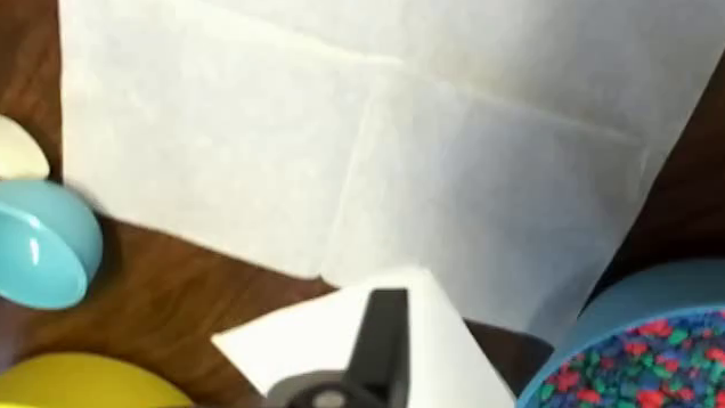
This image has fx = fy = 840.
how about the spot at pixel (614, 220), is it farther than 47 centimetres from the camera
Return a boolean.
False
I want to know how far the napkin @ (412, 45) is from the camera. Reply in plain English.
The z-distance from the camera to the napkin @ (412, 45) is 31.7 centimetres.
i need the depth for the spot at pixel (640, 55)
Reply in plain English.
The scene depth at the spot at pixel (640, 55) is 30.1 centimetres.
